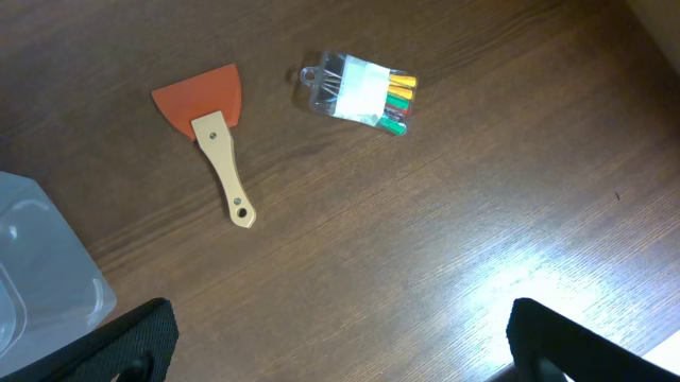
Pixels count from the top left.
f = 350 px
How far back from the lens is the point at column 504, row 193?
Maybe 0.394 m.
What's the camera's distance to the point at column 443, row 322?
Estimated at 0.373 m.
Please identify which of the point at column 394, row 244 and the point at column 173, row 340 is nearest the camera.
The point at column 173, row 340 is nearer.
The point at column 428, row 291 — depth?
0.376 m or so.
